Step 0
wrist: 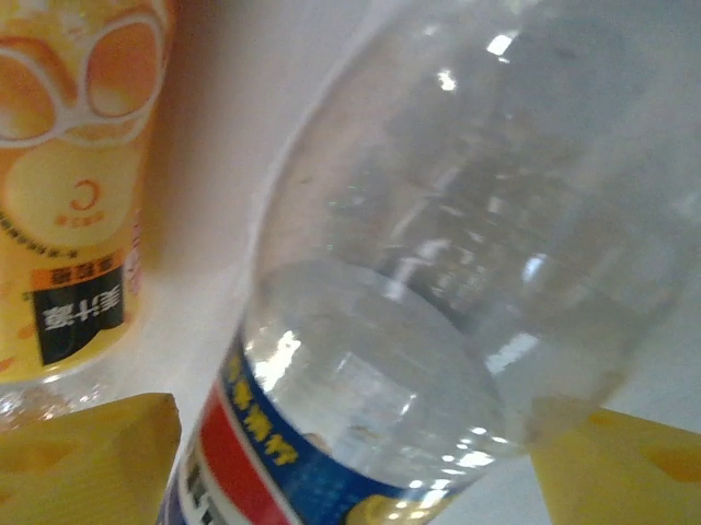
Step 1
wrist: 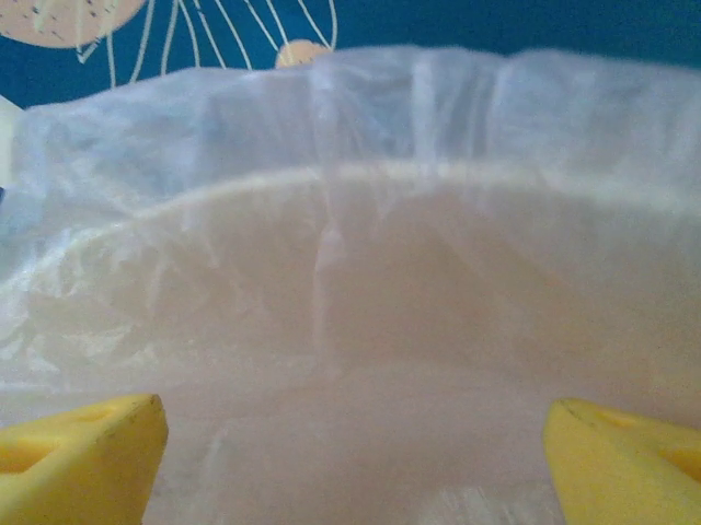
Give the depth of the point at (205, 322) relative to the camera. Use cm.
20.7 cm
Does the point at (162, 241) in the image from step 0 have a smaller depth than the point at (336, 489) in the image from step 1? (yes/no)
yes
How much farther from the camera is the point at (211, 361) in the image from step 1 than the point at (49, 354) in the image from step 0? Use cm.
9.9 cm
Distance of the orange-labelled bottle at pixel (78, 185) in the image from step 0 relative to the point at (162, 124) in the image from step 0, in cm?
3.9 cm
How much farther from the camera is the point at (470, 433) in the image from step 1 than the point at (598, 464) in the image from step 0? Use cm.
9.9 cm
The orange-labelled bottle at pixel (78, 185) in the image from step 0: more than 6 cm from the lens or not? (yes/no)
yes
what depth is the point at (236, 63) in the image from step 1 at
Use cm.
22.1 cm
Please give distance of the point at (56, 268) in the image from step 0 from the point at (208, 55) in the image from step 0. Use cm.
6.2 cm
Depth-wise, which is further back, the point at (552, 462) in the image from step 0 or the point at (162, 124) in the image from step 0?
the point at (162, 124) in the image from step 0
